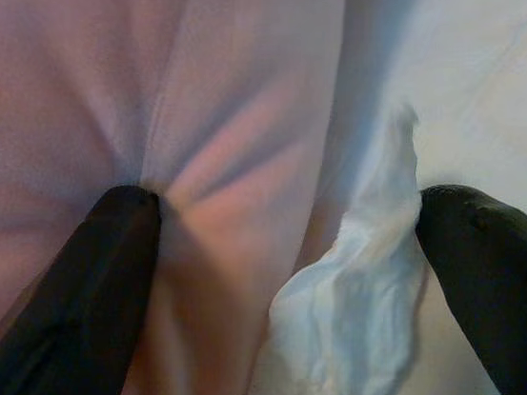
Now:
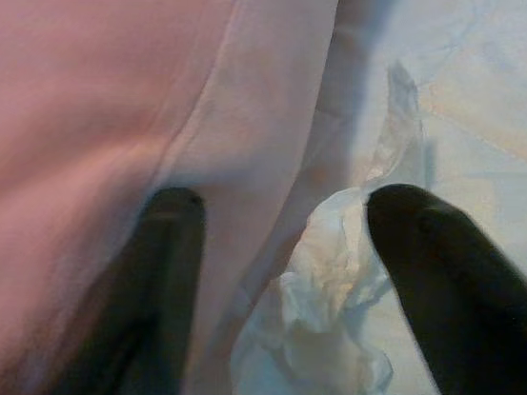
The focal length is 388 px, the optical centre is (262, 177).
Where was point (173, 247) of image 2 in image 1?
on the gripper
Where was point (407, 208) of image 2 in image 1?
on the gripper
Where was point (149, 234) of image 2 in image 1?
on the gripper
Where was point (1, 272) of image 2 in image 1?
out of view
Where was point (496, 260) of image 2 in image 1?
on the gripper
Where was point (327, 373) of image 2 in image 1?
out of view
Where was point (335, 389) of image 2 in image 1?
out of view
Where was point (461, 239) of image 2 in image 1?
on the gripper
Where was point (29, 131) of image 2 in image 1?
out of view
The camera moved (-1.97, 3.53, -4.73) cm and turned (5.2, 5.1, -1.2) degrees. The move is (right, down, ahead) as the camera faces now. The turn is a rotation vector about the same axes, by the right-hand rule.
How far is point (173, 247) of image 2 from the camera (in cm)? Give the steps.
In image 1: it moves with the camera, so can't triangulate
Depth ≈ 7.3 cm
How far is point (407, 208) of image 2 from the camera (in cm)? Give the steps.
In image 1: it moves with the camera, so can't triangulate
Depth ≈ 8.3 cm
